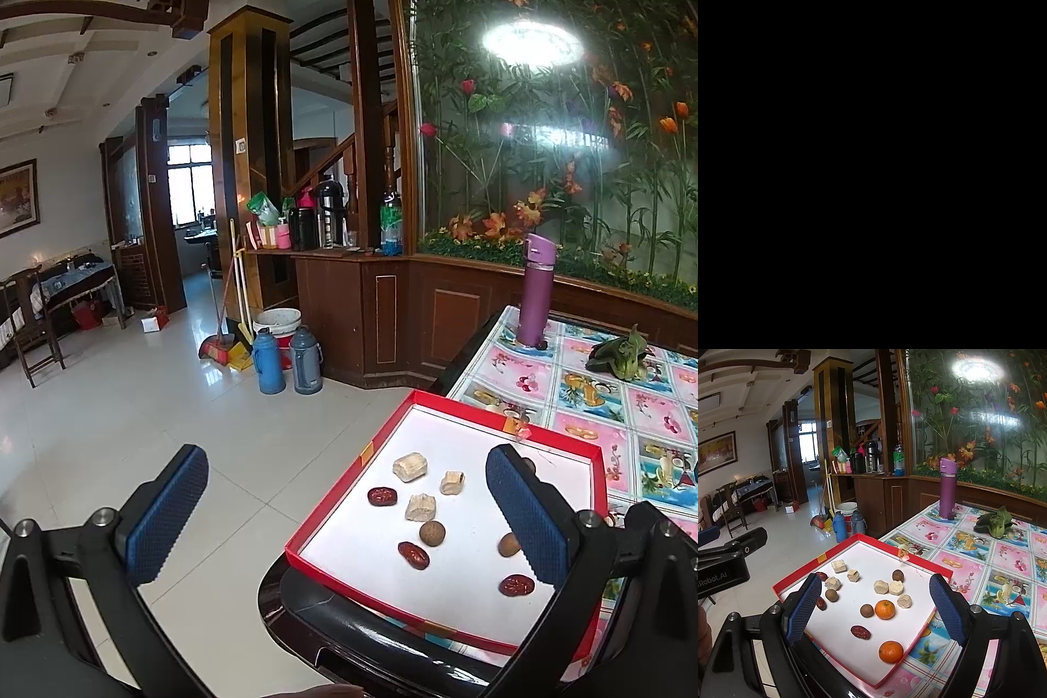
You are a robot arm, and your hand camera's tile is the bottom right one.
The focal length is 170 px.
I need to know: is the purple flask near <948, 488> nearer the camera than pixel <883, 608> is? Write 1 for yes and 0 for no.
0

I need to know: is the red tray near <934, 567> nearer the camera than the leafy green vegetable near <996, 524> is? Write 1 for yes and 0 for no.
1

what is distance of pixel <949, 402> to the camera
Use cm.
101.3

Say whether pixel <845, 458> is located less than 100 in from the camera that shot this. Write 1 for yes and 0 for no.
1

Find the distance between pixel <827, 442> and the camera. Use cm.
196.4

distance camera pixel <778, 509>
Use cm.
329.6

